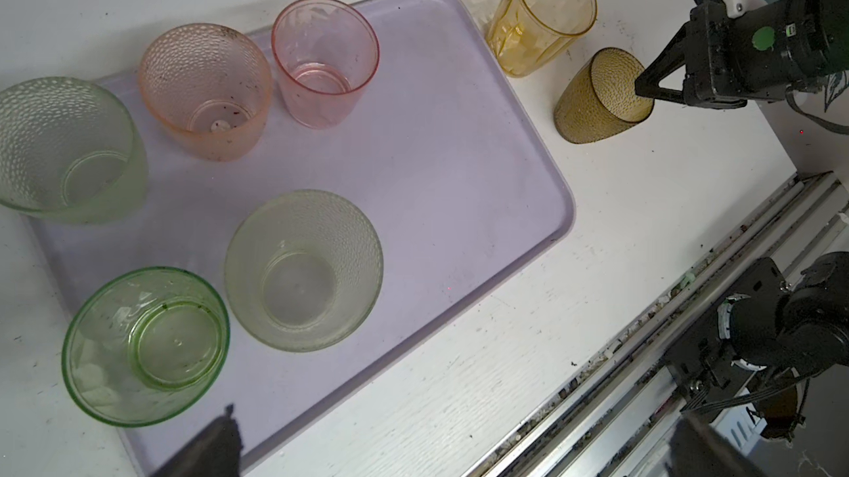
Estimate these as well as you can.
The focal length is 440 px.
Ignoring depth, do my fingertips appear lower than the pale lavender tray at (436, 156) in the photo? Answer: yes
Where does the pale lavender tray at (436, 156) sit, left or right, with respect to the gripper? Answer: left
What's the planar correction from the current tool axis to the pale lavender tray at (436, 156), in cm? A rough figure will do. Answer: left by 1 centimeter, then down by 7 centimeters
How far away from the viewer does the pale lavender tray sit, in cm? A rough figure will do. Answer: 40 centimeters
